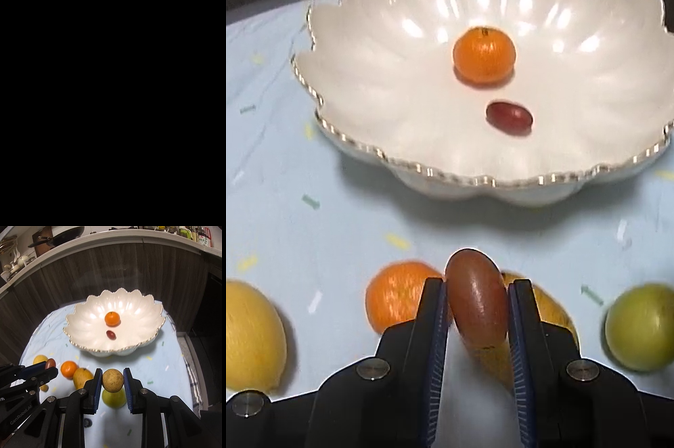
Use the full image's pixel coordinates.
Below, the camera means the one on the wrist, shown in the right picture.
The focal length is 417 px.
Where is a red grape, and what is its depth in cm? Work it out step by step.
Pixel: (509, 117)
Edges: (486, 114), (532, 123)
Size in pixels = sqrt((532 - 486)^2 + (123 - 114)^2) = 47 px
Physical size ≈ 3.2 cm
Depth = focal length * physical size / size in pixels = 417 * 3.2 / 47 = 28.4 cm
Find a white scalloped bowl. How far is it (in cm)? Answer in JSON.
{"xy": [387, 78], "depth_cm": 31.5}
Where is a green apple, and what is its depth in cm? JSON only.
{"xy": [648, 325], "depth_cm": 18.1}
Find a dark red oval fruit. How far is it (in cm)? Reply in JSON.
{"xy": [477, 298], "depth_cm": 11.3}
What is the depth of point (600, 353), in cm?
20.9
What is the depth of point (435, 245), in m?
0.246
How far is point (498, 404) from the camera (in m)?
0.193
